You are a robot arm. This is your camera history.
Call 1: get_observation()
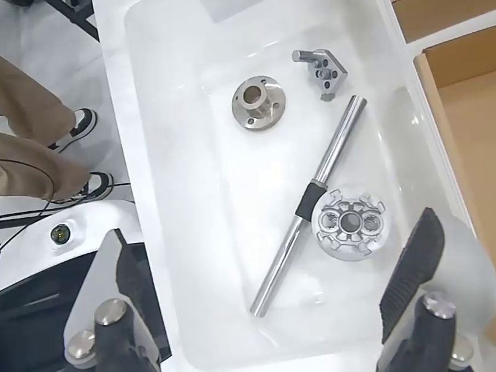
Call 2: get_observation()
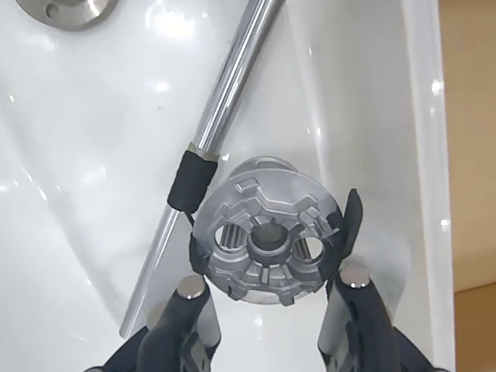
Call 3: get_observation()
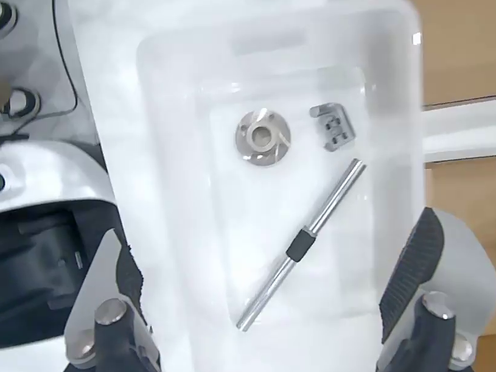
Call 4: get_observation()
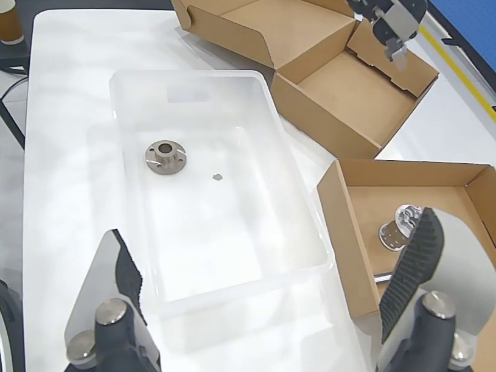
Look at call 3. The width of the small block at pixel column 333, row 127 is 0.03 m.
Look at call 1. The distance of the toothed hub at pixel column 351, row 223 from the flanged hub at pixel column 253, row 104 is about 0.16 m.
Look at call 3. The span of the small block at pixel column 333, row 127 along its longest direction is 0.05 m.
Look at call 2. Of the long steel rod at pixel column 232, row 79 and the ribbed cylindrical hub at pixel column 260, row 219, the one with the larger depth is the long steel rod.
